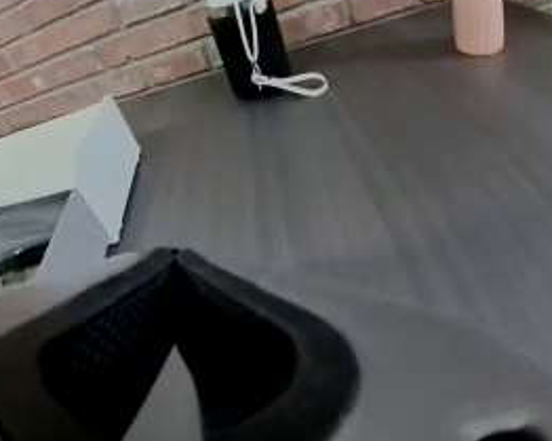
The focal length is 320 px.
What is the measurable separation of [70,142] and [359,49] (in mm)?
378

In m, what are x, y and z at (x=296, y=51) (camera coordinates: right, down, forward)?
(0.042, -0.246, 0.444)

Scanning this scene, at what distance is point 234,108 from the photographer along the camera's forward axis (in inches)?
14.67

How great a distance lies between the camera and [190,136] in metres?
0.35

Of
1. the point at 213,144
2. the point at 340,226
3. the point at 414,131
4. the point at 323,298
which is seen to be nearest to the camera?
the point at 323,298

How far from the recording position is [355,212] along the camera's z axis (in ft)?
0.78

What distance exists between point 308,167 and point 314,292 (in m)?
0.11

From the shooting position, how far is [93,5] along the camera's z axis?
0.36 meters

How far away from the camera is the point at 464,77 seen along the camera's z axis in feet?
0.99

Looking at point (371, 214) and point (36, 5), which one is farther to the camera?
point (36, 5)

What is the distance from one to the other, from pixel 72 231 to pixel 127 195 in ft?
0.32

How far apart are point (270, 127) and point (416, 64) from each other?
18.6 centimetres

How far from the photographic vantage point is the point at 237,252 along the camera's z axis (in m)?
0.23

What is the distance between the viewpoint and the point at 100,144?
250 mm

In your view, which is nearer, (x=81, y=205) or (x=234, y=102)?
(x=81, y=205)

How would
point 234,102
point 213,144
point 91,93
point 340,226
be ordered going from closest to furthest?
point 340,226
point 213,144
point 234,102
point 91,93

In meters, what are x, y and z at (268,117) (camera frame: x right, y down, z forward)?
(-0.005, -0.110, 0.341)

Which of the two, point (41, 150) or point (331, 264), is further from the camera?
point (41, 150)

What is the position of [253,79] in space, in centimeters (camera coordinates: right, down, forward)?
(-1.9, -15.3, 33.1)

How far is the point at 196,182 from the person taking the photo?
0.29 metres

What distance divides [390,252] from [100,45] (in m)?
0.50

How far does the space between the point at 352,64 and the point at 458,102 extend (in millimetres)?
148

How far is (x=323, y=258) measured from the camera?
0.715ft
